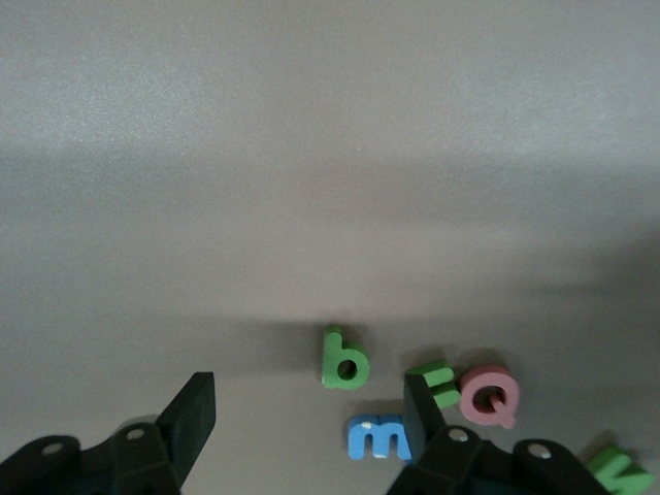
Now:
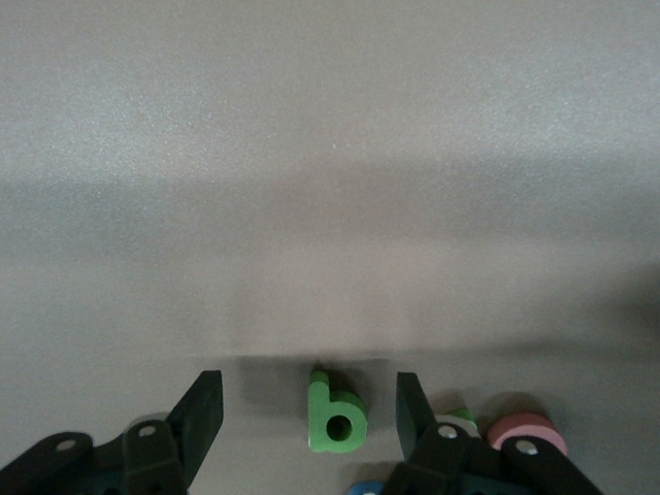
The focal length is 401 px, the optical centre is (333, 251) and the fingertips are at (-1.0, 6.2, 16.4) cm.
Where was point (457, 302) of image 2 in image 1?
[444, 276]
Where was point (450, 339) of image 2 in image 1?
[437, 305]
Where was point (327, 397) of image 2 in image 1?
[339, 345]
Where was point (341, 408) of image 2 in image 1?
[350, 354]
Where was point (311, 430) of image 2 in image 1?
[325, 370]
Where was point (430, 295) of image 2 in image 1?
[424, 270]
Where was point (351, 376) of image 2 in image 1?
[358, 331]
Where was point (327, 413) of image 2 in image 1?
[339, 357]
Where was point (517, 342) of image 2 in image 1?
[488, 310]
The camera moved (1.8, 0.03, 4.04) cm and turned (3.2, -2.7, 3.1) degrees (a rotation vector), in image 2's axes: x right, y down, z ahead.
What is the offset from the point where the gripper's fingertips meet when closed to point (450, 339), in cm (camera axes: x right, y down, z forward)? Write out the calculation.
Same point in image 1: (437, 305)
Lens distortion: small, but there's too little parallax to triangulate reliably
Depth by eye ≈ 16.1 cm
Right of the camera = (x - centre x) × depth / focal length = (450 - 333) × 16.1 / 401 = 4.7 cm
Down from the camera = (y - centre y) × depth / focal length = (339 - 251) × 16.1 / 401 = 3.5 cm
From the fingertips = (right, down, depth) - fingertips = (4.7, 3.5, 16.1) - (-1.0, 6.2, 16.4) = (5.7, -2.7, -0.3) cm
Would closing now pinch that exact spot? no
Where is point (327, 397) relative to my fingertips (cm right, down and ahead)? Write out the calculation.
Same point in image 1: (339, 345)
Lens distortion: small
Corrected for the turn = (339, 345) rotated by (-3.2, 2.7, -3.1) degrees = (364, 368)
Parallax in x = 364 - 327 = 37 px
Pixels from centre = 364 - 333 = 31 px
Depth = (focal length × move right - pixels from centre × move ahead) / parallax = (401 × 1.8 - 31 × 4.04) / 37 = (721.8 - 125.24) / 37 = 596.56 / 37 = 16.1 cm
Right of the camera = (x - centre x) × depth / focal length = (327 - 333) × 16.1 / 401 = -0.2 cm
Down from the camera = (y - centre y) × depth / focal length = (397 - 251) × 16.1 / 401 = 5.9 cm
From the fingertips = (right, down, depth) - fingertips = (-0.2, 5.9, 16.1) - (-1.0, 6.2, 16.4) = (0.8, -0.3, -0.3) cm
Would closing now pinch that exact spot? yes
